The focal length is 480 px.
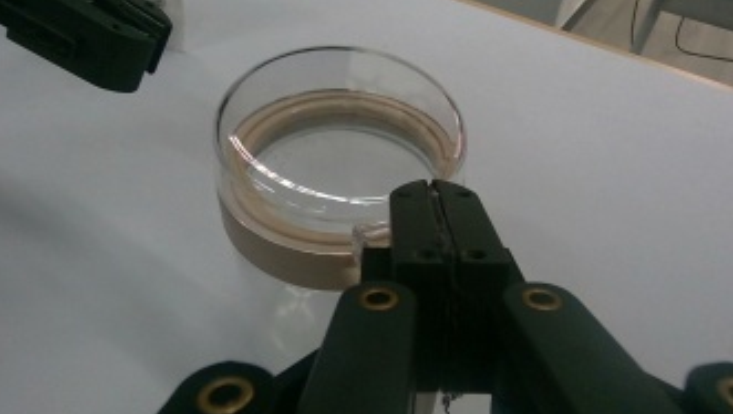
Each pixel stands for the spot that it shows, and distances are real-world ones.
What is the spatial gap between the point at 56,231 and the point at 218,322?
105mm

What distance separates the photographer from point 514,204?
27.7 centimetres

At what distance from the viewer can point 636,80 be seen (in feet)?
1.25

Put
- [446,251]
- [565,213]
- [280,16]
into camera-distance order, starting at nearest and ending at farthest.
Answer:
[446,251]
[565,213]
[280,16]

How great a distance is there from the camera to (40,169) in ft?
0.93

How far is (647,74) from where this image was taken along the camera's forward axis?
0.39 m

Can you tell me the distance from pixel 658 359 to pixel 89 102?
366 mm

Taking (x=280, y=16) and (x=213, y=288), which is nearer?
(x=213, y=288)

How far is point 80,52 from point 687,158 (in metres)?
0.35

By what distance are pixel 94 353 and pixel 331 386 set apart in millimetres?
191

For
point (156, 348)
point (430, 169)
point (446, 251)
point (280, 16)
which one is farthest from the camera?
point (280, 16)

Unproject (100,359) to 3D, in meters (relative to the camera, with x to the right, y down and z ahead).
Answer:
(-0.109, 0.063, 0.205)

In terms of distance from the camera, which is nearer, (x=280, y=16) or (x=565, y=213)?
(x=565, y=213)

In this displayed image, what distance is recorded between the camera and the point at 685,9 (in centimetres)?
137.1

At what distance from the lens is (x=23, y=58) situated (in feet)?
1.19

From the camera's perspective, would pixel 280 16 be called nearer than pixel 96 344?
No

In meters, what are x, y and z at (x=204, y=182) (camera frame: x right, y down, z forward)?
(-0.092, -0.014, 0.280)

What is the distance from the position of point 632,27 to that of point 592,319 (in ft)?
7.06

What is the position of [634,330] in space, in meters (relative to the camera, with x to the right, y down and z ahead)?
(0.126, 0.058, 0.222)

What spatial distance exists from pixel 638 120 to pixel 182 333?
330 millimetres

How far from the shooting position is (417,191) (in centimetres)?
11.1

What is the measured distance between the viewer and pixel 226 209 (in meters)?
0.13

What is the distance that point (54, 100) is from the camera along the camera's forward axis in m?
0.33
